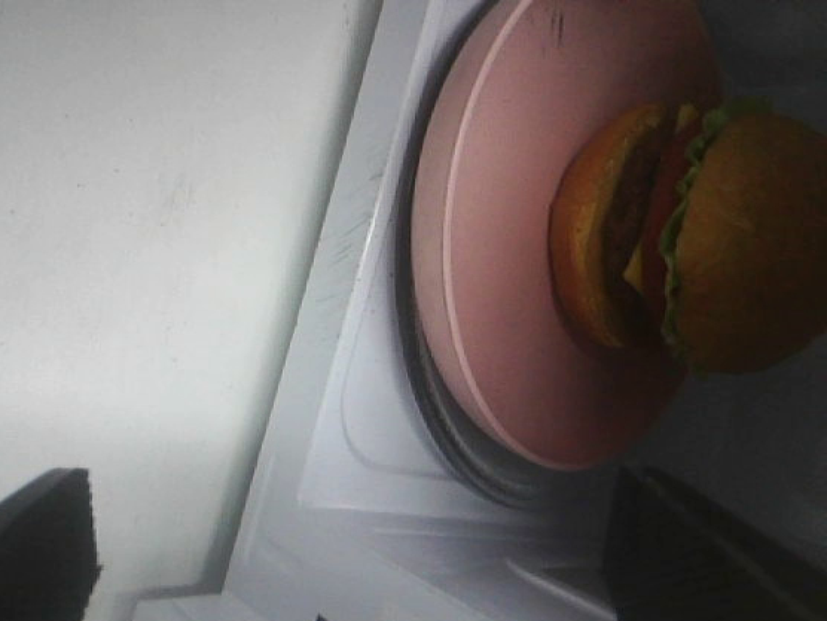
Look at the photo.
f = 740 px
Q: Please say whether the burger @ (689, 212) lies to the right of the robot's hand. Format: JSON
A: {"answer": true}
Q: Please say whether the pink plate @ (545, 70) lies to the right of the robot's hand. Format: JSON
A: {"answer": true}
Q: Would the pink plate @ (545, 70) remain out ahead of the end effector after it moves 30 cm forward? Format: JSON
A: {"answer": false}
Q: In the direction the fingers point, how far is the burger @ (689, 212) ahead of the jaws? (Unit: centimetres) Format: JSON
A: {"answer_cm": 16.8}
